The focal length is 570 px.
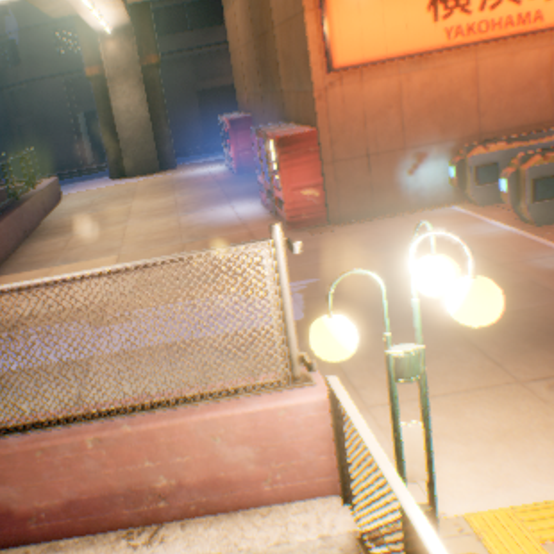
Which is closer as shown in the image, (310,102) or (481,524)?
(481,524)

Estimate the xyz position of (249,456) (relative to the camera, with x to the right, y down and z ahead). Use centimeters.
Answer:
(-26, 136, 452)

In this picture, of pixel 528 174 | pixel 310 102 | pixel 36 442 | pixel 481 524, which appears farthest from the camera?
pixel 310 102

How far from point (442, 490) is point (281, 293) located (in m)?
1.97

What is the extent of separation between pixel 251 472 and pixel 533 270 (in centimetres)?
588

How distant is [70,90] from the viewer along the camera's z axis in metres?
32.9

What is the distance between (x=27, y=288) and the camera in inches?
151

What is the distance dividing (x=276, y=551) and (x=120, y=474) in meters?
1.26

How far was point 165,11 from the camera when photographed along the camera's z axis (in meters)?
33.0

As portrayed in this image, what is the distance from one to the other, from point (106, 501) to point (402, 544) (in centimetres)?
215

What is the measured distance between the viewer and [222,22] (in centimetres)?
3399

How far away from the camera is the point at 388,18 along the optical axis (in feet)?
37.0

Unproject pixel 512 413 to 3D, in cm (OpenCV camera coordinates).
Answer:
(200, 119, 573)

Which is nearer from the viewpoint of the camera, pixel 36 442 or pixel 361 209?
pixel 36 442

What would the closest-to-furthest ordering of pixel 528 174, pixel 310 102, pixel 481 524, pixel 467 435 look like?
pixel 481 524
pixel 467 435
pixel 528 174
pixel 310 102

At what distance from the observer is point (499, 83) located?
1233 centimetres

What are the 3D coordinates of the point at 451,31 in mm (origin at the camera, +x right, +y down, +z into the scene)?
(3209, -4765, 11613)

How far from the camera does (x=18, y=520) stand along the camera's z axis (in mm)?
4317

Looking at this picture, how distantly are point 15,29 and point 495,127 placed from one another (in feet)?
98.0

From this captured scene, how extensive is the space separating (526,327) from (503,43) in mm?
7257

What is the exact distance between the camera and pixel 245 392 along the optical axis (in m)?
4.42

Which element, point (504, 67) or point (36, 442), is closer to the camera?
point (36, 442)

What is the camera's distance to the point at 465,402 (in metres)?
5.94
